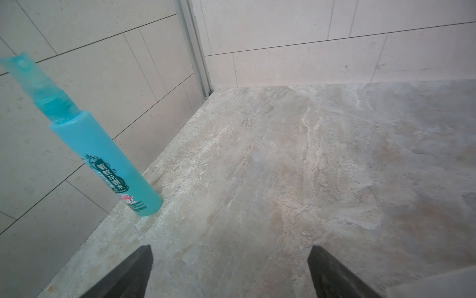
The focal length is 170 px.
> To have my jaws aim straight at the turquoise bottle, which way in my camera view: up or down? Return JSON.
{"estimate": "up"}
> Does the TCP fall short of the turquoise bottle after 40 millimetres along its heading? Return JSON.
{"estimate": true}
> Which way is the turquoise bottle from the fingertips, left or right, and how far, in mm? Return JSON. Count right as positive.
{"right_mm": -126}
